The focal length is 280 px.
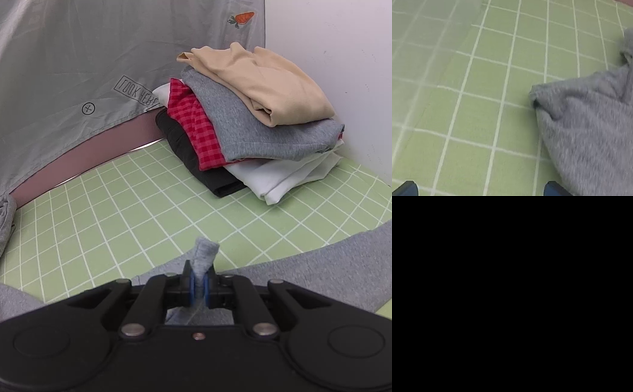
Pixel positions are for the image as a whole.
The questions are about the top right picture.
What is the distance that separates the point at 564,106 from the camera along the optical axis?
0.809 ft

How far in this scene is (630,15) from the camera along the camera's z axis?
41.4cm

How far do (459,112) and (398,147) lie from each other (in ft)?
0.201

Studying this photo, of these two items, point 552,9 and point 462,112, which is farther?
point 552,9

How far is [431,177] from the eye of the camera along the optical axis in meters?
0.198

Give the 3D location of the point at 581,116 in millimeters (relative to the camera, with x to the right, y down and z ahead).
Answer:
(62, 16, 245)

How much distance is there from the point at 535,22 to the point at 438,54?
13.2 centimetres

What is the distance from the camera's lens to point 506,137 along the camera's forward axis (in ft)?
0.769

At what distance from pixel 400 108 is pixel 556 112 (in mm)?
138

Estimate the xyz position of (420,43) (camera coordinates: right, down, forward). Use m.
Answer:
(-0.095, -0.058, 0.275)

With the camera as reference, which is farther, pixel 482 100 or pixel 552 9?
pixel 552 9

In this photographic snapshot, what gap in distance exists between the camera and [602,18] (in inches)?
15.06

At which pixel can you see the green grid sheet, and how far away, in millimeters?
(467, 60), 275 millimeters

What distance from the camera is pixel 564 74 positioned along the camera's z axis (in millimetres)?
294

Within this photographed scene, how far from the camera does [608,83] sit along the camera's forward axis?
0.837 ft

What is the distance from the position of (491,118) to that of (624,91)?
13.1 centimetres

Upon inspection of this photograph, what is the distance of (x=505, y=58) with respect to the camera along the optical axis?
0.288 meters
